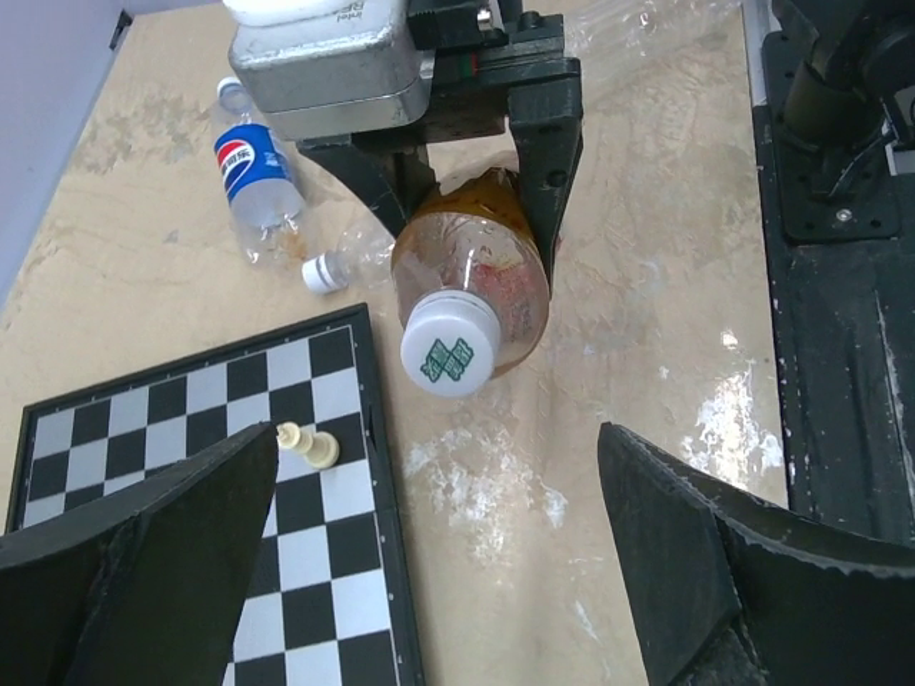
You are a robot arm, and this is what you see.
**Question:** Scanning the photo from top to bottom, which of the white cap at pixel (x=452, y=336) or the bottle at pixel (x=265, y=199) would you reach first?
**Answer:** The bottle

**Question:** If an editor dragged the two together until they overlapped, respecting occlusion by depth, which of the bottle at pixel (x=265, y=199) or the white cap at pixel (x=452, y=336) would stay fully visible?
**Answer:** The white cap

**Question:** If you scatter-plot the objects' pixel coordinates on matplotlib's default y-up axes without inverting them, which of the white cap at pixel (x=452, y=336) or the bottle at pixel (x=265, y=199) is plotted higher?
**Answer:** The white cap

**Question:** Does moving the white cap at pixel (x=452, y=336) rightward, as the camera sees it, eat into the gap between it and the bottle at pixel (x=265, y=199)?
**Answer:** No

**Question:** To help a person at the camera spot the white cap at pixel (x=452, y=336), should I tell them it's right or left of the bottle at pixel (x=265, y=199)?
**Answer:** Right

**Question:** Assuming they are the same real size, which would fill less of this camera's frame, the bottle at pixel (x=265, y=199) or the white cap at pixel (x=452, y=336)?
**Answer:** The bottle

